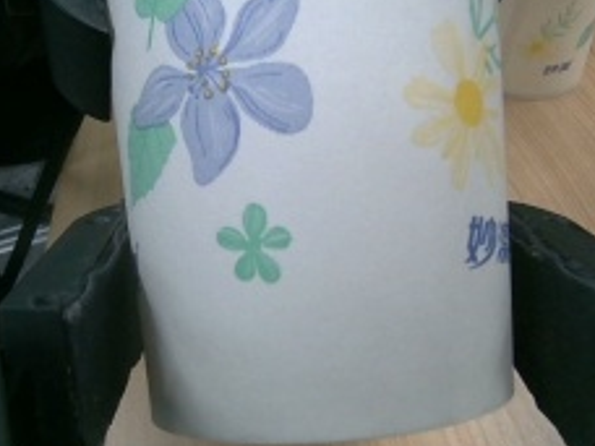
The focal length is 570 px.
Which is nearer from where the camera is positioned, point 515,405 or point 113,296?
point 113,296

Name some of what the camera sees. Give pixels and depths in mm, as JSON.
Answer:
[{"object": "round cup wall", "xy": [306, 160], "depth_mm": 67}]

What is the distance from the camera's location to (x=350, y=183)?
67 mm

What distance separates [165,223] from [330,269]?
2.3 centimetres

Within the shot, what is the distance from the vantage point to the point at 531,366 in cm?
8.5

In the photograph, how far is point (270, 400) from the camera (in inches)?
2.77

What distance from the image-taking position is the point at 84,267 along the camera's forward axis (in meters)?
0.072

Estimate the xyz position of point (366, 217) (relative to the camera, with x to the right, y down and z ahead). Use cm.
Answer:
(0.8, -0.1, 6.8)

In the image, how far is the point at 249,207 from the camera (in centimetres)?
6.8

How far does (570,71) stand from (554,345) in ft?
0.911

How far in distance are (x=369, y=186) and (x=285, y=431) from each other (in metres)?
0.032

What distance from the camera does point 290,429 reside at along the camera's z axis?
0.070 metres

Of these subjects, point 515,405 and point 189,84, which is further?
point 515,405

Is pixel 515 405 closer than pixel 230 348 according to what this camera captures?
No

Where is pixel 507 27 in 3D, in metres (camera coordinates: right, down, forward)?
(0.109, -0.103, 0.299)

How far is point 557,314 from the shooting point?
0.077 m

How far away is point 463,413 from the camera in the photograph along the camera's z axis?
7.3 cm

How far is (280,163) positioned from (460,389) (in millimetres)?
37
